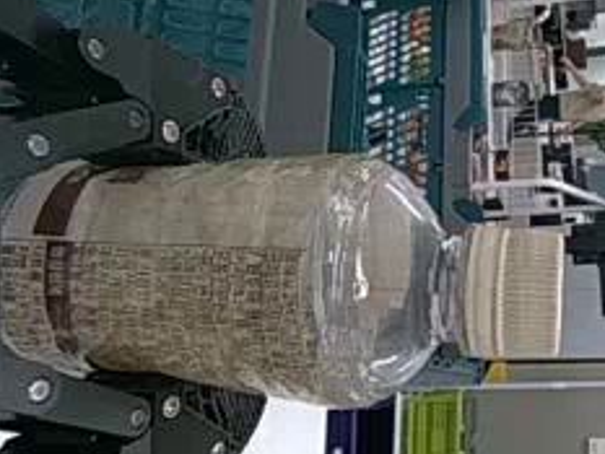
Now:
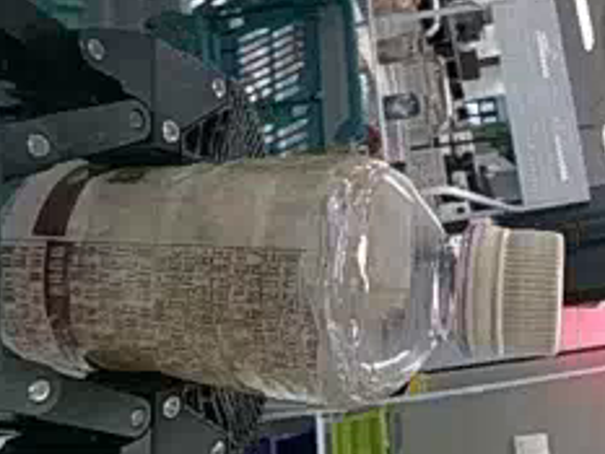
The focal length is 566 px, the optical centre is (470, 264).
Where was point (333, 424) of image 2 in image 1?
[412, 402]
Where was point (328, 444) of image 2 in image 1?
[405, 421]
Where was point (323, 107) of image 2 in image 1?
[445, 92]
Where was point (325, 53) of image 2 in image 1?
[452, 37]
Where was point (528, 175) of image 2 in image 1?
out of view
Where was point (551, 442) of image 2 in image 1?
out of view
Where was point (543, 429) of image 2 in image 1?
out of view
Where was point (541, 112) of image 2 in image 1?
out of view
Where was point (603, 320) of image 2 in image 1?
out of view
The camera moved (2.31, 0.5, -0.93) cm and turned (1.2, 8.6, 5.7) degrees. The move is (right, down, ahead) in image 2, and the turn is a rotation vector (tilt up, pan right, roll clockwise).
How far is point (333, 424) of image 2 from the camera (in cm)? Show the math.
In image 1: (412, 402)
Lens distortion: small
Without the rotation = (412, 402) rotated by (-1.2, -8.6, -5.7) degrees = (339, 428)
Shift in x = 339 - 333 = 6 px, too small to triangulate
Depth by eye ≈ 194.2 cm
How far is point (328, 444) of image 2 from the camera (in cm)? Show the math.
In image 1: (405, 421)
Lens distortion: small
Without the rotation = (405, 421) rotated by (-1.2, -8.6, -5.7) degrees = (334, 449)
Shift in x = 334 - 328 = 6 px, too small to triangulate
Depth by eye ≈ 189.9 cm
